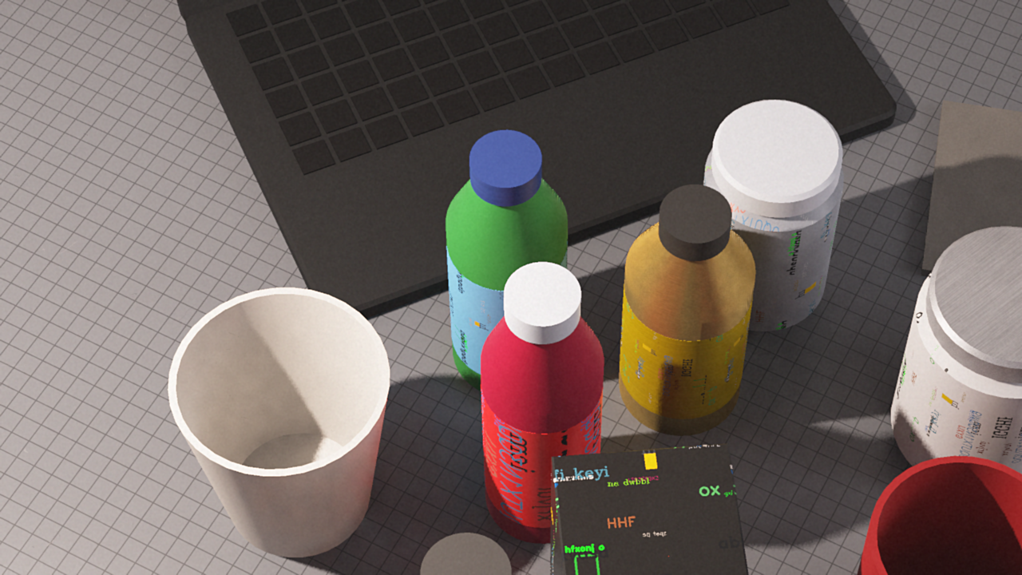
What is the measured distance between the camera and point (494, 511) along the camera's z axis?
40.67 inches

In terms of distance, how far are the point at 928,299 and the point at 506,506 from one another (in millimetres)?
202

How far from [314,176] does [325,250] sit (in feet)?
0.14

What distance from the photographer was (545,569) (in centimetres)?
102.8

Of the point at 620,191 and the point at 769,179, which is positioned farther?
the point at 620,191

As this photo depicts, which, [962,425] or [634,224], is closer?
[962,425]

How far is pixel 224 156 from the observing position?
115.6cm

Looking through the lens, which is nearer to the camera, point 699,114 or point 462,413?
point 462,413

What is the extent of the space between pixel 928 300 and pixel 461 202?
0.20m

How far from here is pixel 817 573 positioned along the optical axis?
1.03m

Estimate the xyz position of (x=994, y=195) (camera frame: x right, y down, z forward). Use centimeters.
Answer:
(23.3, -4.4, 113.2)

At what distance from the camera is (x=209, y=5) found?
1192mm

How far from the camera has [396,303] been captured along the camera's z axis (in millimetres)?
1100

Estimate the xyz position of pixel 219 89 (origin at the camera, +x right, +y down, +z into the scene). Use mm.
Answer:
(-144, -98, 1165)

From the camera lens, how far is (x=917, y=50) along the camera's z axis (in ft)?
3.90

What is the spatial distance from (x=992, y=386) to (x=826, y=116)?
225 millimetres

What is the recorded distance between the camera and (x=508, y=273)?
993 mm
